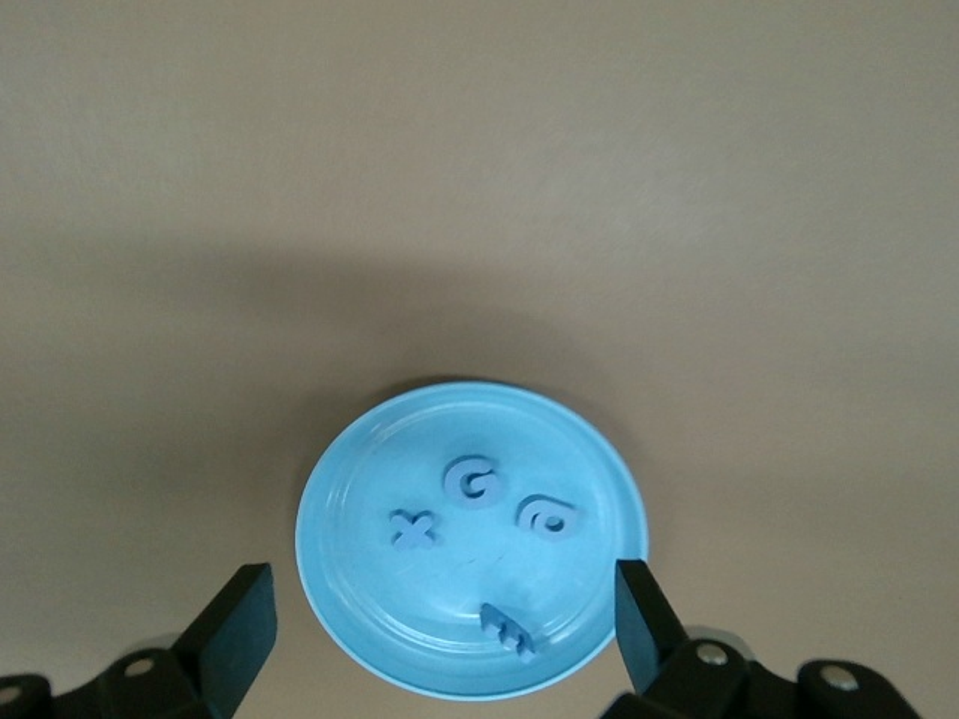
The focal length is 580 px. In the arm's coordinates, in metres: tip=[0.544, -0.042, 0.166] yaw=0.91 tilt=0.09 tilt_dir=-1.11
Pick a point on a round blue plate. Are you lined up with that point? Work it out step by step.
Round blue plate: at (337, 586)
Where the gripper would land: (471, 412)
Gap right in the image: about -0.081 m
Gap up in the image: about -0.105 m
Image right, in the arm's axes = (cos(yaw), sin(yaw)) = (cos(0.91), sin(0.91)) = (0.614, 0.790)
Image up, in the arm's axes = (-sin(yaw), cos(yaw)) = (-0.790, 0.614)
Move = gap right * image right + gap up * image up = -0.081 * (0.614, 0.790) + (-0.105) * (-0.790, 0.614) = (0.033, -0.128) m
Target = tip + move = (0.544, -0.042) + (0.033, -0.128) = (0.577, -0.170) m
Length of the move = sqrt(0.033^2 + (-0.128)^2) = 0.132 m
Lined up (within 0.02 m)? 0.132 >= 0.02, so no
